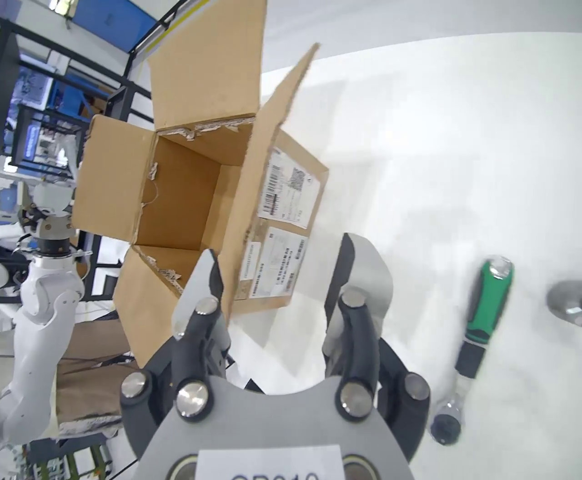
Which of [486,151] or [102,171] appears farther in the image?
[102,171]

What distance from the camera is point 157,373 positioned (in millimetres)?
79

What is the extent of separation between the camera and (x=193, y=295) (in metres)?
0.099

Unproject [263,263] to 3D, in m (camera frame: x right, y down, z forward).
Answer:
(-0.026, 0.028, 0.296)

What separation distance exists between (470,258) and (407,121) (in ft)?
0.621

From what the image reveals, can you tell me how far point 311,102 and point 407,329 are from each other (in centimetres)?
38.7

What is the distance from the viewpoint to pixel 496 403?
0.198 m

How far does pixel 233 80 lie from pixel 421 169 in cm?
24.5

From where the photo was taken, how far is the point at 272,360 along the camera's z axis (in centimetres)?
38.4

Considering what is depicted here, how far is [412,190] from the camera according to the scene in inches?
10.55

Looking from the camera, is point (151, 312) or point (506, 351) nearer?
point (506, 351)

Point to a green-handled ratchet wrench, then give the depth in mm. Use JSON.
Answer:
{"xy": [486, 309], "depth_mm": 196}

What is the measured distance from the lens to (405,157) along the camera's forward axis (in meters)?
0.275

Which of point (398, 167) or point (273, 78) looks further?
point (273, 78)

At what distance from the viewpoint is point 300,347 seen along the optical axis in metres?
0.352

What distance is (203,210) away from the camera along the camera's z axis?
17.75 inches

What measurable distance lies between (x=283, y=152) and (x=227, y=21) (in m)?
0.150

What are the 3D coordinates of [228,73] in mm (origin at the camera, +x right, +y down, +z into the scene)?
(-59, -188, 229)
